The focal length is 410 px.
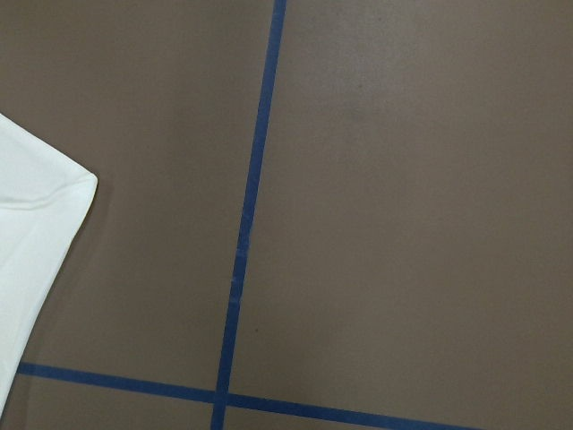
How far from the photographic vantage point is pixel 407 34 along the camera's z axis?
342 millimetres

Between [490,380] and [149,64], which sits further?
[149,64]

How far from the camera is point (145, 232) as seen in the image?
34.0 cm

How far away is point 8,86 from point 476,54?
0.393 meters

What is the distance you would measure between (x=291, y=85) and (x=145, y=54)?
4.95 inches

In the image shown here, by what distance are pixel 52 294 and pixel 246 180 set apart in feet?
0.607

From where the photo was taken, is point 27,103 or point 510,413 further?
point 27,103

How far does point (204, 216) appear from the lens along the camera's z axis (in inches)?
13.34

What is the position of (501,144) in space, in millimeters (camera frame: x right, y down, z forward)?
(174, -56, 336)

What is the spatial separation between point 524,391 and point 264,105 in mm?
308

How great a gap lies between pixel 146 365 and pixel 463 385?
25.3 cm

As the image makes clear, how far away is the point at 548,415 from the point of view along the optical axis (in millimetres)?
323

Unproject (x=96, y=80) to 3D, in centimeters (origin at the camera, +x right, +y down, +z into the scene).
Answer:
(-16.1, -11.2, 34.7)

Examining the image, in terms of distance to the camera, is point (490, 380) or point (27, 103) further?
point (27, 103)

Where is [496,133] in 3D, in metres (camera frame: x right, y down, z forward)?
(0.170, -0.065, 0.336)

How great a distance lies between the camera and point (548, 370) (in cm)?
32.5

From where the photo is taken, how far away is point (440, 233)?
33.3 cm

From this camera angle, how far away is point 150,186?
34.1cm

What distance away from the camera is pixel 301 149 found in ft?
1.114

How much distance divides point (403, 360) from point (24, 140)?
14.16 inches

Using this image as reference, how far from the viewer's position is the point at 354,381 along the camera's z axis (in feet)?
1.078
